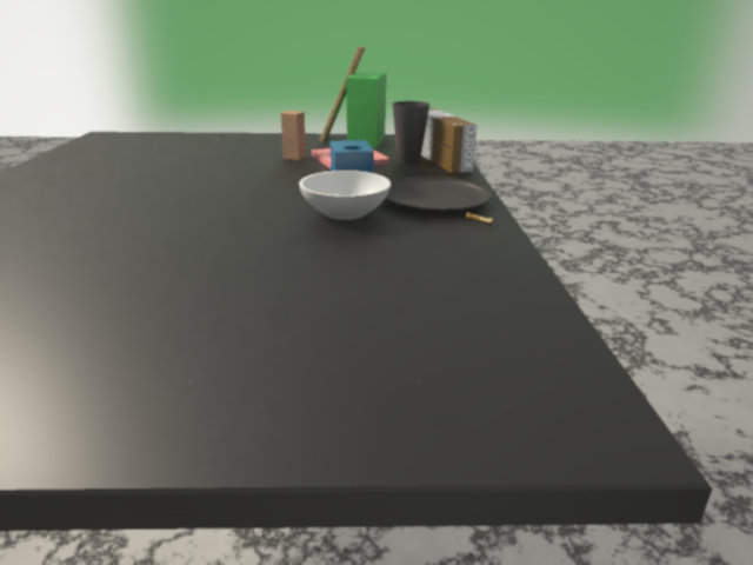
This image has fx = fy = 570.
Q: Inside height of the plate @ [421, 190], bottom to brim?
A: 0.8cm.
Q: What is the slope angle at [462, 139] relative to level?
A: 90°.
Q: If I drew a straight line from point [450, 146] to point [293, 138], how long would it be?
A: 25.4cm.
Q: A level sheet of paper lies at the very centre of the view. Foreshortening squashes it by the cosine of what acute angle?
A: 64°.
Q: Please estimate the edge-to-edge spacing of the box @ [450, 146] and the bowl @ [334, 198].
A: 19.5cm.
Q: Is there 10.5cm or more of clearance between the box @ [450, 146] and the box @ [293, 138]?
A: Yep.
